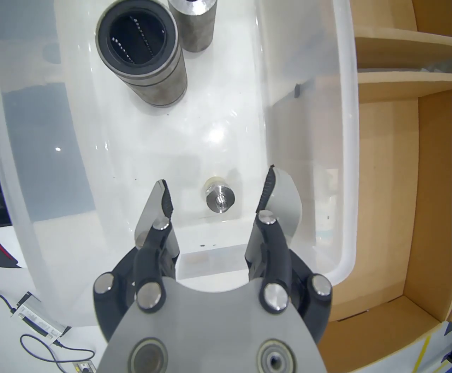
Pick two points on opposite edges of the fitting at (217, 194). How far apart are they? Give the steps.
True span ~ 2.5 cm
Opposite edges: (206, 203), (228, 186)
Span in pixels = sqrt((228 - 206)**2 + (203 - 186)**2) = 28 px
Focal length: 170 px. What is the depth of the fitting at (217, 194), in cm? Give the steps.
Distance = focal length * true span / span in pixels = 170 * 2.5 / 28 = 15.2 cm
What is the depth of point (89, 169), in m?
0.17
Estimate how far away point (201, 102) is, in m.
0.17
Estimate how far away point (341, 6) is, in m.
0.08
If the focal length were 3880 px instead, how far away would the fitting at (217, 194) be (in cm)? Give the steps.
Distance = focal length * true span / span in pixels = 3880 * 2.5 / 28 = 346.4 cm
